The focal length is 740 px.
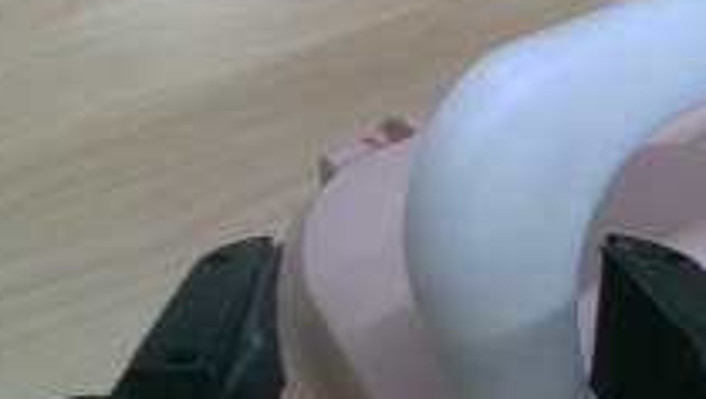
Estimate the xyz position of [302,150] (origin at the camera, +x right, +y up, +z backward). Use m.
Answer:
(-0.021, 0.020, -0.312)

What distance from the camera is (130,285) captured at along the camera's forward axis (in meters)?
0.270

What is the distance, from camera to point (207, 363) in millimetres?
72

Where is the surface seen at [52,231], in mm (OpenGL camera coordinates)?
(-112, -12, -275)

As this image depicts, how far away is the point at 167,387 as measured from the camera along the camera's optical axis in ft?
0.233

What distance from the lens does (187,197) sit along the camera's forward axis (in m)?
0.292

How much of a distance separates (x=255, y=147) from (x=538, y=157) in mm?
236

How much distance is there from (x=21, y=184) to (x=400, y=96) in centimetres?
16.3

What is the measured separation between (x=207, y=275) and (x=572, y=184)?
0.046 meters

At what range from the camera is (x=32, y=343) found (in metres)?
0.253

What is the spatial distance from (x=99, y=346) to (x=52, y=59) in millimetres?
129

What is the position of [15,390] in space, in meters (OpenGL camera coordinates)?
(-0.113, -0.064, -0.245)

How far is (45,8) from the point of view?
1.070 ft

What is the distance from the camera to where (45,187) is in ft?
0.931

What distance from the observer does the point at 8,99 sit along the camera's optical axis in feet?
0.985

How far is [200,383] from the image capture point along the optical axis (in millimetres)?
71
